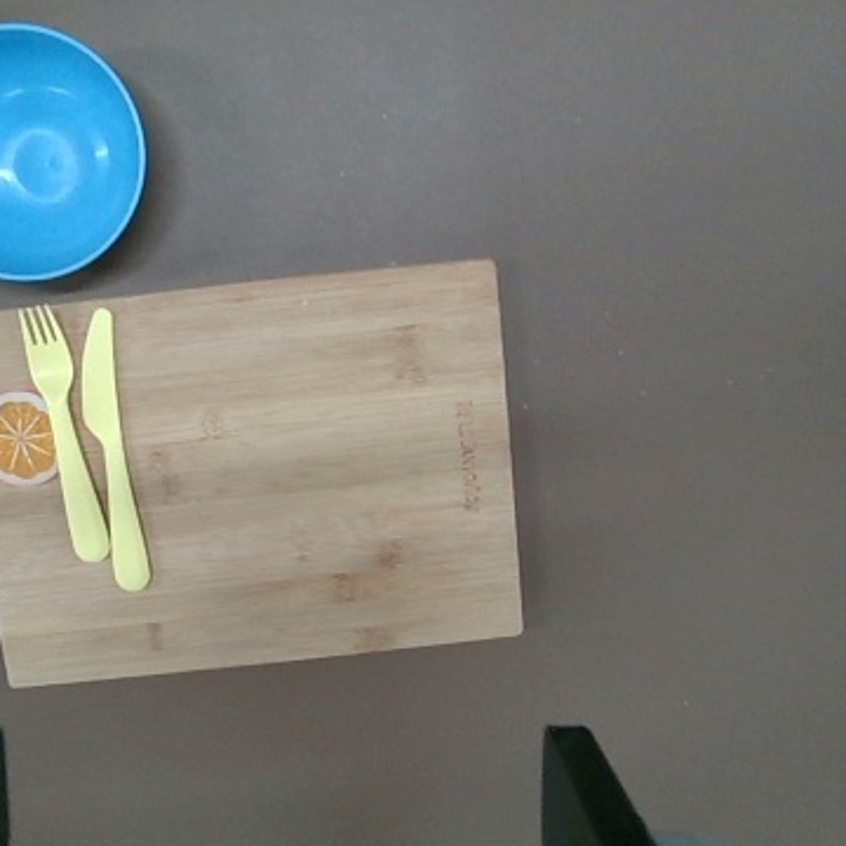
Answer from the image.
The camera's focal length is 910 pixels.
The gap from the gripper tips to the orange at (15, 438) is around 0.425 meters.
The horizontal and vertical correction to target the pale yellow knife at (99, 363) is 0.130 meters to the left and 0.052 meters up.
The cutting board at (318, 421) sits 0.392 meters from the gripper's fingertips.
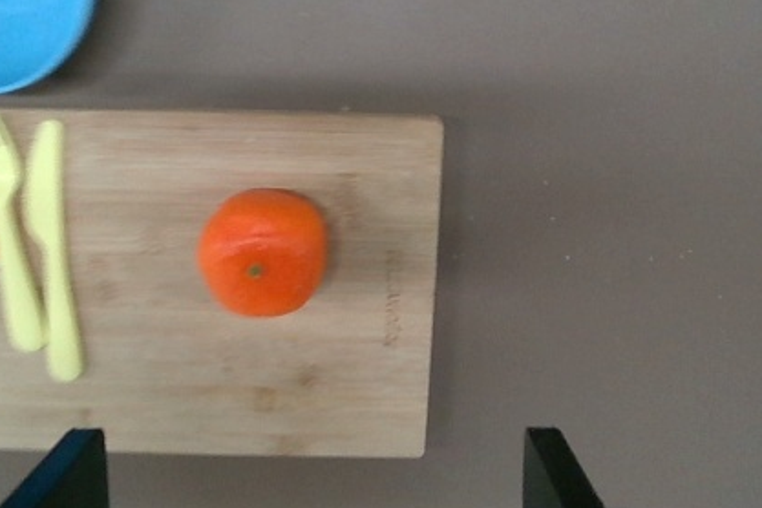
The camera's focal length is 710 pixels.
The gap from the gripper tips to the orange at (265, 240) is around 0.233 meters.
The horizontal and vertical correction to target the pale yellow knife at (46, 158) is 0.181 meters to the left and 0.050 meters up.
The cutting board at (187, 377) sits 0.332 meters from the gripper's fingertips.
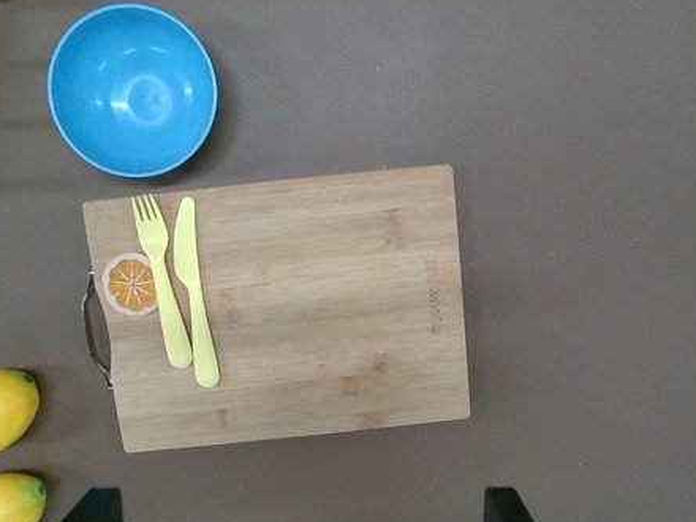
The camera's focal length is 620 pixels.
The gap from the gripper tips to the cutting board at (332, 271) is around 0.393 meters.
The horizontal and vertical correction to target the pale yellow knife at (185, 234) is 0.130 meters to the left and 0.059 meters up.
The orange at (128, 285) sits 0.425 meters from the gripper's fingertips.
